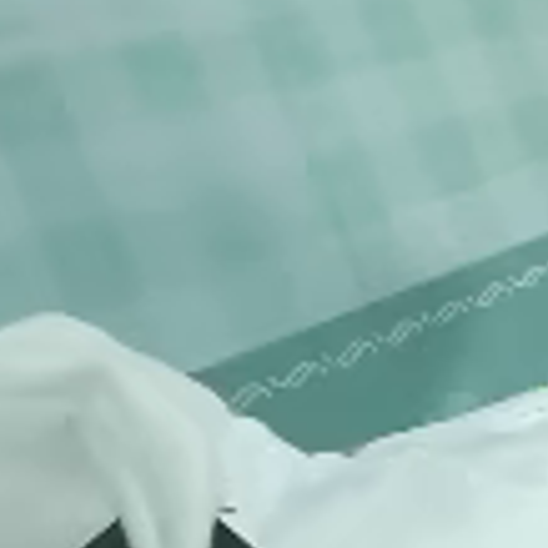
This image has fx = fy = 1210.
Please report the distance between the lens and the surface at x=118, y=82. I need it in millimeters. No need to be exact. Leave out the unit. 557
How much distance separates the camera from the surface at x=475, y=52 in millimeters? No need to be exact. Leave out the unit. 700
Please report the distance between the lens and the surface at x=163, y=364. I need it in millimeters. No need to be exact. Leave out the unit. 523
the depth at the surface at x=253, y=173 in millimeters? No need to be exact. Leave out the unit. 592
does the surface at x=369, y=364 sit further than 1000 mm away from the lens
(yes/no) No.
How far back from the lens is the surface at x=128, y=37 in millimeters? No need to be exact. Leave out the unit. 566
Tell me how far into the scene the surface at x=128, y=193 sits, measured from the camera. I need it in millimeters. No need to be exact. Leave out the unit. 545
